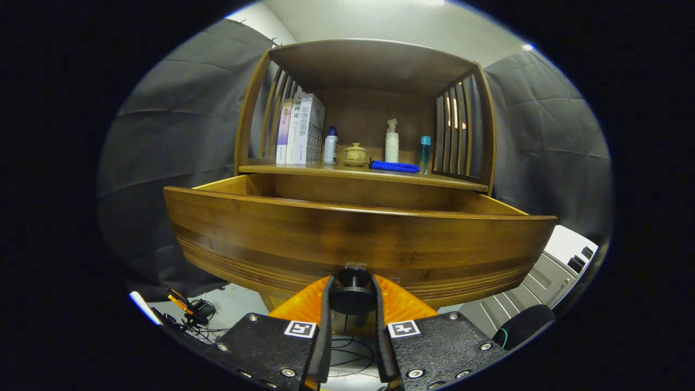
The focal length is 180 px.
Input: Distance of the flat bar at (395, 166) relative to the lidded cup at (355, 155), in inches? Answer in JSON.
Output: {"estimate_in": 5.0}
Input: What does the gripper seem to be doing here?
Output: Opening or closing a drawer
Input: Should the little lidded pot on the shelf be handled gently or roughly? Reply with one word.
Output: Gently
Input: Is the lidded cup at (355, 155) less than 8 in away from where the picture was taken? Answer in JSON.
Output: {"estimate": false}
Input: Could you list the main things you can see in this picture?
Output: There is a wooden cabinet with an open drawer, some books, a few bottles, a small lidded pot, a blue item and a black gripper with orange parts.
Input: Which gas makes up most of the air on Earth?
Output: Nitrogen
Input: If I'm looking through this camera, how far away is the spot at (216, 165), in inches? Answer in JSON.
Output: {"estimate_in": 27.8}
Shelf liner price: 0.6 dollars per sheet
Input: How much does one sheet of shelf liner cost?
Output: 0.6 dollars
